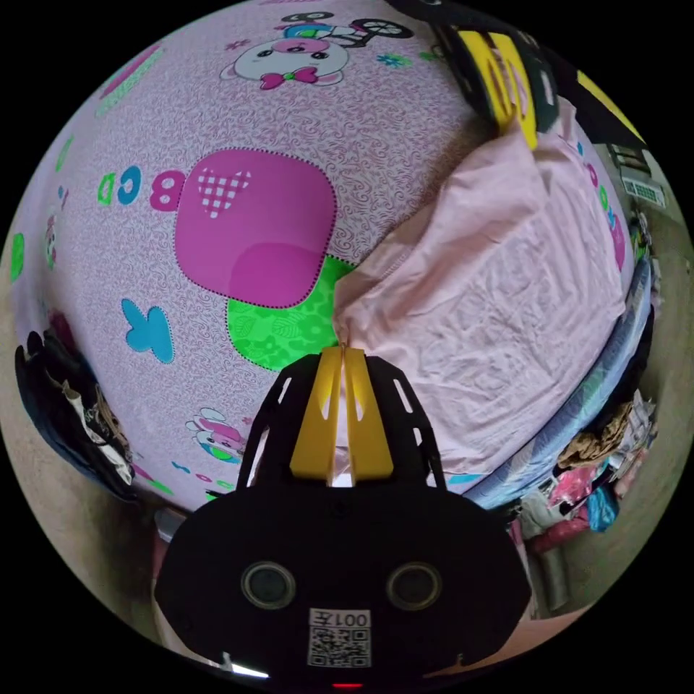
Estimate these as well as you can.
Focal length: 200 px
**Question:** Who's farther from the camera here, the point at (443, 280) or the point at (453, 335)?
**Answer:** point at (453, 335)

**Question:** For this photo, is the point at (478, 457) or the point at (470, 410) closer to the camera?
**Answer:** point at (470, 410)

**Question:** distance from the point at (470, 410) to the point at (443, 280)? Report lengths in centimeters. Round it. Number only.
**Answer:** 21

